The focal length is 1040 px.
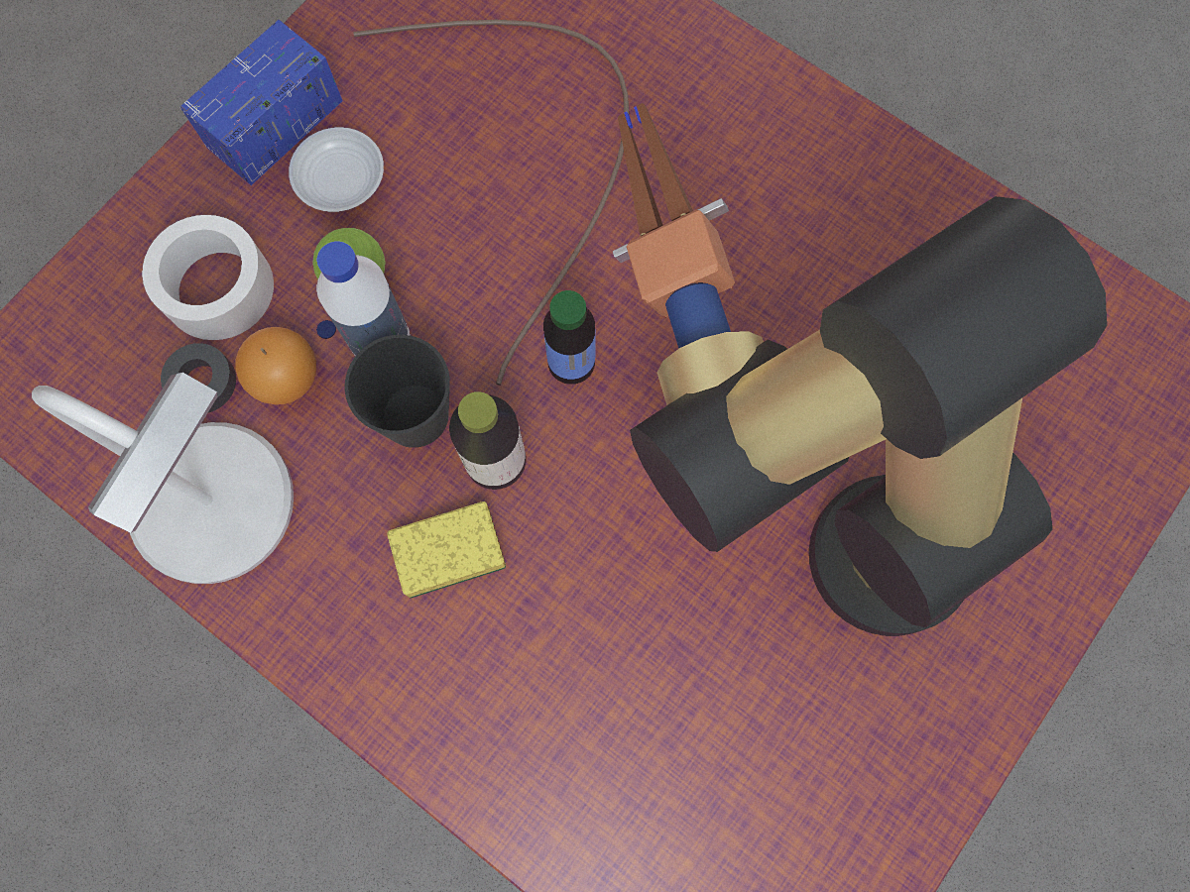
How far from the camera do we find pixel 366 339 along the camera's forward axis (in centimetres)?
90.8

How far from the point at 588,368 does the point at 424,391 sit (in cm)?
15.5

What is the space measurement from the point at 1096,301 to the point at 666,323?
0.475m

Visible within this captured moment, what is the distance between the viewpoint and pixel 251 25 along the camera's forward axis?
184.0 centimetres

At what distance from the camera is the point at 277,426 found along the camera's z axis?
3.152ft

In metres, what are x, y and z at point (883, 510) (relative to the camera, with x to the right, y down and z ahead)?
(0.206, 0.046, 0.741)

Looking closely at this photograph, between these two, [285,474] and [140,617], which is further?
[140,617]

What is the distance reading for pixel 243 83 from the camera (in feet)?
3.198

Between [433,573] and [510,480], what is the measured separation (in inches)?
4.20

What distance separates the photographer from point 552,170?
3.383 feet

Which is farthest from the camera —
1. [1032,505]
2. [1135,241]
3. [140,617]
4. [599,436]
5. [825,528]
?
[1135,241]

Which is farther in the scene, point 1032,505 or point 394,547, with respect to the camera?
point 394,547

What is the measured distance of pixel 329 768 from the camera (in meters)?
1.505

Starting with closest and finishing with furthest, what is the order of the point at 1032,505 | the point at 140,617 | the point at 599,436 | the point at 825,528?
1. the point at 1032,505
2. the point at 825,528
3. the point at 599,436
4. the point at 140,617

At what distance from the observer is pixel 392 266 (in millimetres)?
1004

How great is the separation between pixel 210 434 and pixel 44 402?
383 mm

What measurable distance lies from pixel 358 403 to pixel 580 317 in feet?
0.683

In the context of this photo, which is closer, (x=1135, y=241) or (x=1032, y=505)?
(x=1032, y=505)

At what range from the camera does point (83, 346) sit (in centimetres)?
98.2

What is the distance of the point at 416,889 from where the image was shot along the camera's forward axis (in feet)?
4.795

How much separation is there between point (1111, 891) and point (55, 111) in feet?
6.827

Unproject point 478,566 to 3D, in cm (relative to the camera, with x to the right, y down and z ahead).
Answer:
(-10.1, 10.4, 89.7)

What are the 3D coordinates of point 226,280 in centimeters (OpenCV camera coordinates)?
(-35.5, -15.9, 100.0)
